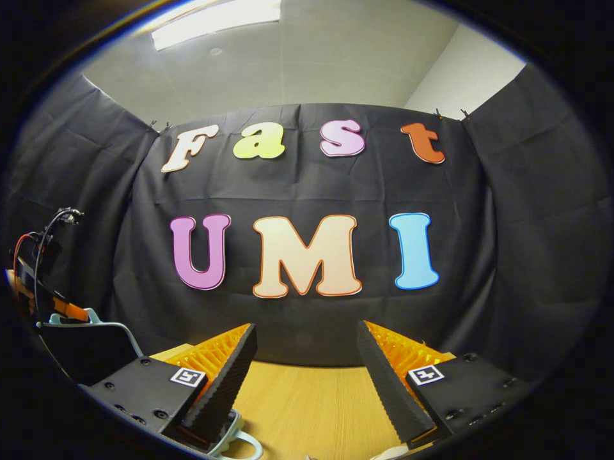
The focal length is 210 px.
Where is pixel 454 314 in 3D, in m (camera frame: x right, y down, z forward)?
(0.647, 0.413, 0.646)

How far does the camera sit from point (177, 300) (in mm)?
661

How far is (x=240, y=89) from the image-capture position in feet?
5.624

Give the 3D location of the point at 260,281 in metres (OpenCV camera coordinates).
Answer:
(-0.160, 0.200, 0.666)

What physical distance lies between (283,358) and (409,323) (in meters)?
0.496

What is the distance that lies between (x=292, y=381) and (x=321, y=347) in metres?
0.183

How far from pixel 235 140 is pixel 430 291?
1140mm

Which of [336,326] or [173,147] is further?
[173,147]

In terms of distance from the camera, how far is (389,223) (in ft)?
2.403

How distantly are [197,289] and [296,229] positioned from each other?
464 mm

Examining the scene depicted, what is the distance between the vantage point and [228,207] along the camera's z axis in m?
0.734

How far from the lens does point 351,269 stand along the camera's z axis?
684mm

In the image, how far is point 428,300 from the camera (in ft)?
2.108

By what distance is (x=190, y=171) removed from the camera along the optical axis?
80.3 cm

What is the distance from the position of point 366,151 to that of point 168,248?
0.986m

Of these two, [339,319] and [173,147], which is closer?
[339,319]

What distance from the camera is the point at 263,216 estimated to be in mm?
727

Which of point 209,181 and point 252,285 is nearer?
point 252,285

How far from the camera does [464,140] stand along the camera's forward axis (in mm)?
794

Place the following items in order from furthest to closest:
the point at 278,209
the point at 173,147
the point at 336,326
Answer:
the point at 173,147 > the point at 278,209 > the point at 336,326

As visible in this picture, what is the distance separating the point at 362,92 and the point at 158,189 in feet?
7.791

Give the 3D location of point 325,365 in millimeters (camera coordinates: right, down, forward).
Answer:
(69, 575, 604)

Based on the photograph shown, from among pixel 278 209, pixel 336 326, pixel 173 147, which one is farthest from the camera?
pixel 173 147
